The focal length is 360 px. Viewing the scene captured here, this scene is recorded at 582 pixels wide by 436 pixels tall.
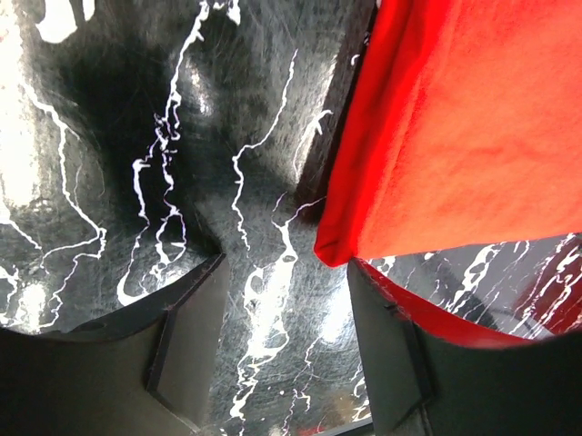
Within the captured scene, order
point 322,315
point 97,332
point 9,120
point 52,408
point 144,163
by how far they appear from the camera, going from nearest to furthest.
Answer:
point 52,408, point 97,332, point 9,120, point 144,163, point 322,315

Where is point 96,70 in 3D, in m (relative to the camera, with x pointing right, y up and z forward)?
(-0.054, 0.042, 0.097)

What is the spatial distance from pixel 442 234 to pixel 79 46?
15.9 cm

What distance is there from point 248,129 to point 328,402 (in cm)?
23.6

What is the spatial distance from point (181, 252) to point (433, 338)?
10.4 centimetres

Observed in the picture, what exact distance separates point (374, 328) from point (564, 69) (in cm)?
13.4

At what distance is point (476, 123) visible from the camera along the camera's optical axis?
0.464 ft

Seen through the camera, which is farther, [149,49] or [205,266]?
[205,266]

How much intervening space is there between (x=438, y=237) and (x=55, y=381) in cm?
16.1

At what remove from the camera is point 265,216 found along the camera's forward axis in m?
0.149

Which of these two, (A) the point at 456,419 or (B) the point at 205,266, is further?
(B) the point at 205,266

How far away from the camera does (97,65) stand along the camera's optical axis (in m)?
0.096

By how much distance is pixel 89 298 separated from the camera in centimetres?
13.6

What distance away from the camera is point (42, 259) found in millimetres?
121

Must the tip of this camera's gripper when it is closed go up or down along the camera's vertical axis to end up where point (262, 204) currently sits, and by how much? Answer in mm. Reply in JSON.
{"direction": "up", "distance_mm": 26}

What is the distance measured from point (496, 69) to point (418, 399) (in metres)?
0.121

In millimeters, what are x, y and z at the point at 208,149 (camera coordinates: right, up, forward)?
(-29, 25, 123)

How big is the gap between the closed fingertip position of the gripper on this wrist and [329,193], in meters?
0.036

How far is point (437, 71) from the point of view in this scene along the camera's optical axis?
11.9cm

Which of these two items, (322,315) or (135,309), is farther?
(322,315)

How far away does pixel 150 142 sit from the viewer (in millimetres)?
113

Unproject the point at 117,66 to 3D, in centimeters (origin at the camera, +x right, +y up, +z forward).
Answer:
(-4.9, 4.3, 9.8)

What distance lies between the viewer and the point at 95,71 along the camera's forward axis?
9.7cm

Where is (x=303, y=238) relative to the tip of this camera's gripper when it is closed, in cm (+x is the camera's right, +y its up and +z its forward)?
(0.7, 1.1, 1.6)

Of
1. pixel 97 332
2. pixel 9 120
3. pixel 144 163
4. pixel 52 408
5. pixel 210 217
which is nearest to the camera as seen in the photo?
pixel 52 408

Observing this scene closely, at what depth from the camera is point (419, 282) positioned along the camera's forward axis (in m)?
0.230

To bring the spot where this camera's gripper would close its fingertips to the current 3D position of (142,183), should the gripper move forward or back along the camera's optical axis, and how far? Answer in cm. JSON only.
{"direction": "back", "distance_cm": 2.9}
